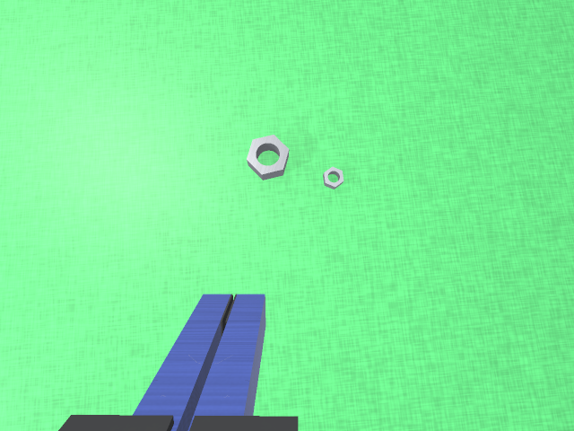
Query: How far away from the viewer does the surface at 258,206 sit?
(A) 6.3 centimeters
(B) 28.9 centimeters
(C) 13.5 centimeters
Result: (B)
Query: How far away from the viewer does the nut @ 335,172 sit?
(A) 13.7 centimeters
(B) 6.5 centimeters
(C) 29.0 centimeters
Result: (C)
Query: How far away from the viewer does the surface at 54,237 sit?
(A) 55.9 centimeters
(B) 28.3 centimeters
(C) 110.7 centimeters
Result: (B)
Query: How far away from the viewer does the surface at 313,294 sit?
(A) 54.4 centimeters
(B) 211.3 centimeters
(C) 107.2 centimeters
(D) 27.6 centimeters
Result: (D)
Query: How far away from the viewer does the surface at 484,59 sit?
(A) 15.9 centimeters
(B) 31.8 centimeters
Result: (B)
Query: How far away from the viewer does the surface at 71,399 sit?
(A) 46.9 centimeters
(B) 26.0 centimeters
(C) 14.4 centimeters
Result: (B)
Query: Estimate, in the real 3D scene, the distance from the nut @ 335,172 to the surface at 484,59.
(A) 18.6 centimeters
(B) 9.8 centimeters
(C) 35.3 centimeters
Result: (A)
